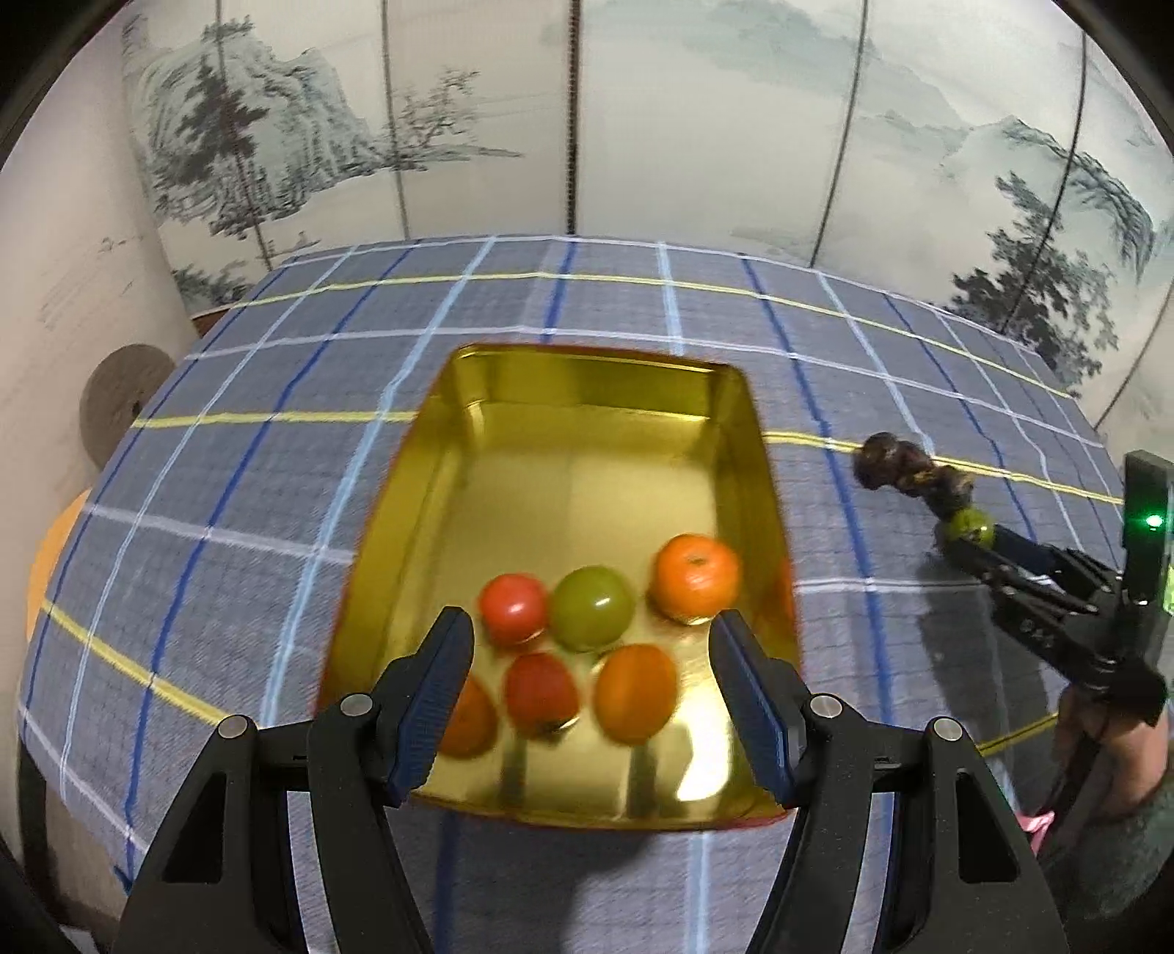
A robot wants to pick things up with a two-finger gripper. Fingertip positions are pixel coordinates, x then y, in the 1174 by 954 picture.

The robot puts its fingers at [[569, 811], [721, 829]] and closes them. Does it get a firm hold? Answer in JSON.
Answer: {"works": false, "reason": "too_narrow"}

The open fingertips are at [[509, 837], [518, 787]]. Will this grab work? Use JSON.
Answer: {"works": true}

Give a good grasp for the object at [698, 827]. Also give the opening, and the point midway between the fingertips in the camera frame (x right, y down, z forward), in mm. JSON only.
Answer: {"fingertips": [[594, 853], [599, 789]], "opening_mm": 27, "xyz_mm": [3, 122, 137]}

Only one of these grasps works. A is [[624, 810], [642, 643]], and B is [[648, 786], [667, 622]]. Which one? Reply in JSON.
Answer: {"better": "B", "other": "blocked"}

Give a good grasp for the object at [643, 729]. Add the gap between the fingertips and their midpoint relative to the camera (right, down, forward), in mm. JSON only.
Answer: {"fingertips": [[631, 776], [663, 633]], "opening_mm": 66, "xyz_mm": [26, 87, 175]}

